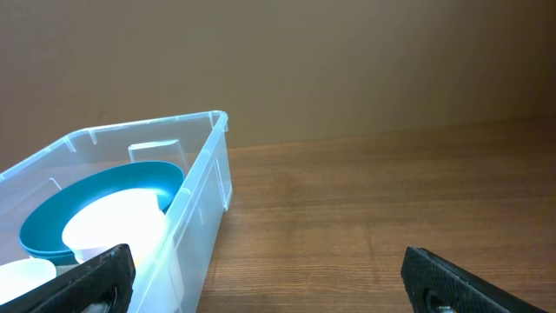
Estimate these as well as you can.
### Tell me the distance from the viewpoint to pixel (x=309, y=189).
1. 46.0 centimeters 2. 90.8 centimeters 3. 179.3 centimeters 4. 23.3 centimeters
1

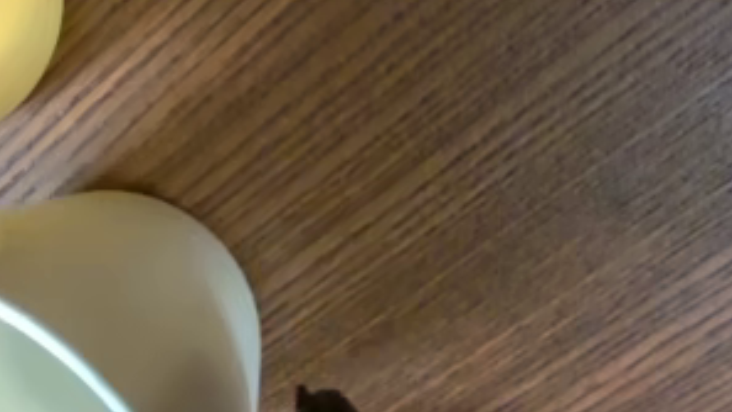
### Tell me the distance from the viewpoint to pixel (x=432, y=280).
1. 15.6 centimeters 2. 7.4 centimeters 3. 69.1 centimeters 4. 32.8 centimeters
1

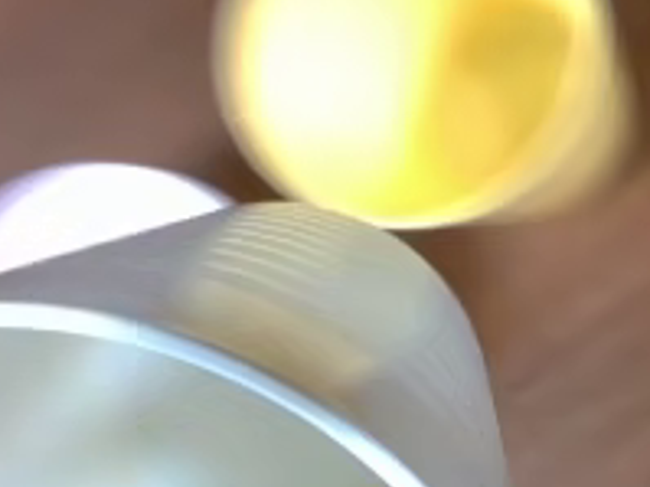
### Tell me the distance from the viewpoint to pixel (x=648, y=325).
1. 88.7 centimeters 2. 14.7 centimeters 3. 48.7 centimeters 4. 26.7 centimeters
4

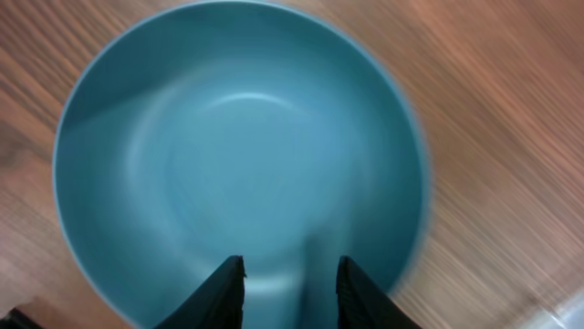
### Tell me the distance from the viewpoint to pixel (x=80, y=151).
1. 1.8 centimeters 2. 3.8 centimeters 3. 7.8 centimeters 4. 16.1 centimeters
4

